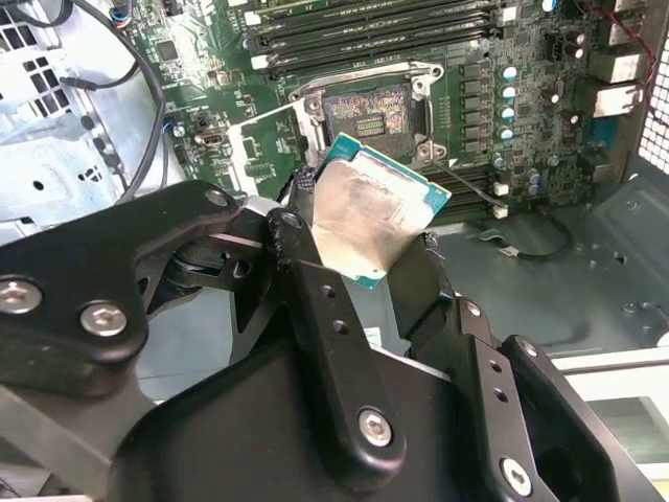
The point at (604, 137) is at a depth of 28.2 cm.
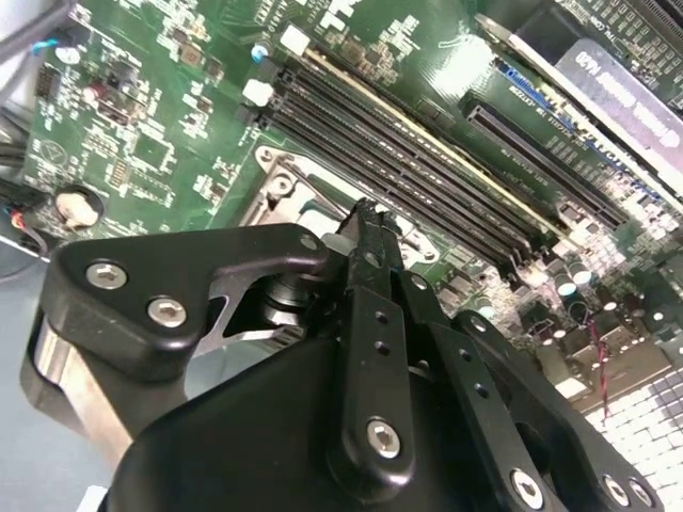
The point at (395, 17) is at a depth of 15.3 cm.
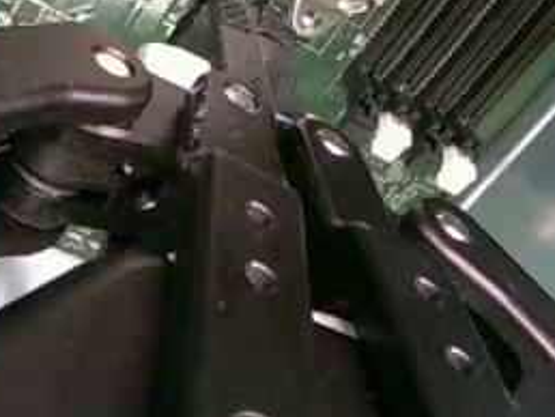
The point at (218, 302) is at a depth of 7.7 cm.
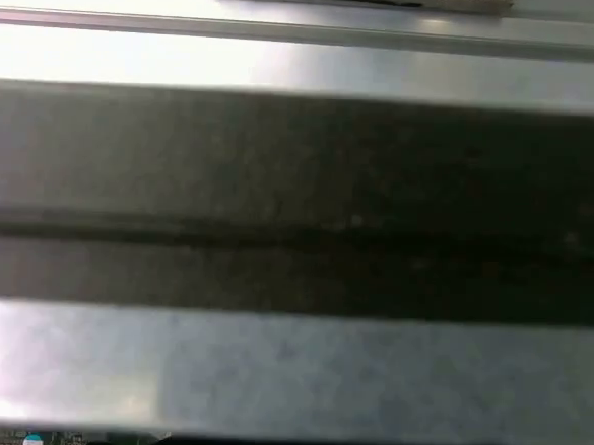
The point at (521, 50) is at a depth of 21.8 cm.
